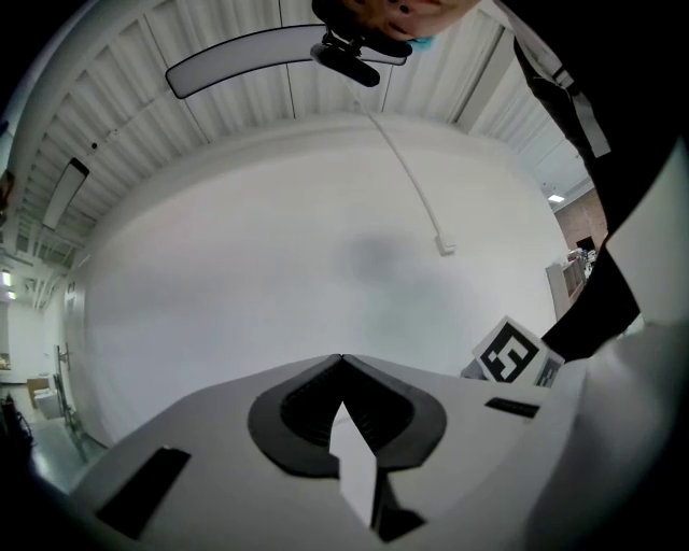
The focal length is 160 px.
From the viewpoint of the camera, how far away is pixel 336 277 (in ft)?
2.048

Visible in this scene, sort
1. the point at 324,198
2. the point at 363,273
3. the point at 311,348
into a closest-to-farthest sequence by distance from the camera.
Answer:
the point at 311,348 → the point at 363,273 → the point at 324,198

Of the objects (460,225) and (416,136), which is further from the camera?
(416,136)

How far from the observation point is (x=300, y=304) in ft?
1.940

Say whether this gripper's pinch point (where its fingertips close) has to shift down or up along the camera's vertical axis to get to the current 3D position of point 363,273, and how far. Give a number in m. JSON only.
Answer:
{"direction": "up", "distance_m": 0.054}

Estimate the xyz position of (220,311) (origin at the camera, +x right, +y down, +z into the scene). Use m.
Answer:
(-0.496, 0.152, 0.559)

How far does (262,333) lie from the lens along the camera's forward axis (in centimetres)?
55.5

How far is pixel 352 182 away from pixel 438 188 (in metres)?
0.500

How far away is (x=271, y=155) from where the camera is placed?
76.9 centimetres

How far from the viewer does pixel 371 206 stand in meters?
0.716

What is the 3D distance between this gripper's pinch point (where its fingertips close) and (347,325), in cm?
49.4

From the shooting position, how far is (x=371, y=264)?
647 millimetres

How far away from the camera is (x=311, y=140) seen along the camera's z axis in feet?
2.683

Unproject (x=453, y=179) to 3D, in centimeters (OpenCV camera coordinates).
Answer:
(70.2, -60.3, 82.6)

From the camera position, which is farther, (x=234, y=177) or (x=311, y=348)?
(x=234, y=177)

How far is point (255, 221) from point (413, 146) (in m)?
1.083

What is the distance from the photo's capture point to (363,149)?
82.1 cm

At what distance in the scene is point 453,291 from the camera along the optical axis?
0.643 m

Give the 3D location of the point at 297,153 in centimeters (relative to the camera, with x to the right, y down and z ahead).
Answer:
(-25.6, -68.6, 78.0)

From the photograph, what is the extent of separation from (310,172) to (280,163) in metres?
0.197

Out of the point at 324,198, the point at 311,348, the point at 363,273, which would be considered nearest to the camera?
the point at 311,348

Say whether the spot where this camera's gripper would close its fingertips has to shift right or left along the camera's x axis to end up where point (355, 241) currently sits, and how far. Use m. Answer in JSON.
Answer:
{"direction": "right", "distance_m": 0.046}

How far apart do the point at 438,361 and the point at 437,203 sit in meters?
0.766

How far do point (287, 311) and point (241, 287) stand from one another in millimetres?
217

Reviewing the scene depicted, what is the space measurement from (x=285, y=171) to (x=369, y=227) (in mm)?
533

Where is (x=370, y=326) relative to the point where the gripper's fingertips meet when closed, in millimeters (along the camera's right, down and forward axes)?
(97, 144, 478)

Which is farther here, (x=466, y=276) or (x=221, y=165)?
(x=221, y=165)
